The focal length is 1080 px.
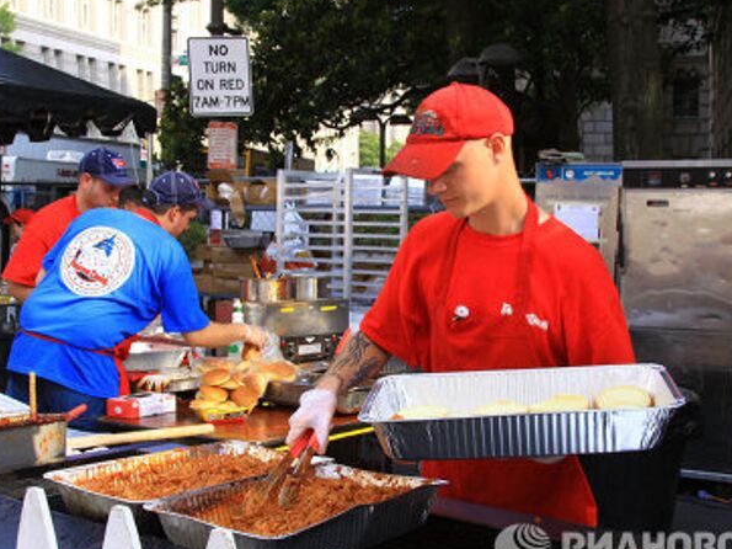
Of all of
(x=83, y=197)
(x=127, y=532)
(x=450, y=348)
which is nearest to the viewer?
(x=127, y=532)

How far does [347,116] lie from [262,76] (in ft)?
9.58

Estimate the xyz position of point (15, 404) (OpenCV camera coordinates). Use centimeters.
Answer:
(-144, 53, 443)

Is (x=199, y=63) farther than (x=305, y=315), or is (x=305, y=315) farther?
(x=199, y=63)

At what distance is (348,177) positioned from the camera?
39.1ft

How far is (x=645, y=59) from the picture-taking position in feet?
36.1

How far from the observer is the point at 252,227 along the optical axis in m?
13.8

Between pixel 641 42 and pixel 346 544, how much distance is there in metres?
9.52

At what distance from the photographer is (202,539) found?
2380mm

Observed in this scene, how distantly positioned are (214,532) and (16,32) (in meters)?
57.5

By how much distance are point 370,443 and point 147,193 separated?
71.0 inches

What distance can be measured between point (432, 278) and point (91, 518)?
3.88 feet

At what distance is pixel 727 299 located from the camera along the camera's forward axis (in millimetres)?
8400

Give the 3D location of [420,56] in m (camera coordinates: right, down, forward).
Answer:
(1.04, -4.19, 20.80)

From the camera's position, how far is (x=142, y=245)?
191 inches

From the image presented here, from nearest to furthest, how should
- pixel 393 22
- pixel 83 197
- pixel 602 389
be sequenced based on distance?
pixel 602 389 → pixel 83 197 → pixel 393 22

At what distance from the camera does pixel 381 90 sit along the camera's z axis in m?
22.0

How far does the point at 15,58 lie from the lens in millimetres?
9740

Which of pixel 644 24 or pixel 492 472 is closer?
pixel 492 472

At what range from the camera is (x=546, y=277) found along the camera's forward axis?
2.96 m

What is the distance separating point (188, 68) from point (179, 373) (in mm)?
5658

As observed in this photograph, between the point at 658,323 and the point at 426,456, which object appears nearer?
the point at 426,456

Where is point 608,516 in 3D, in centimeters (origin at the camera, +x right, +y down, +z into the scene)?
(152, 151, 674)
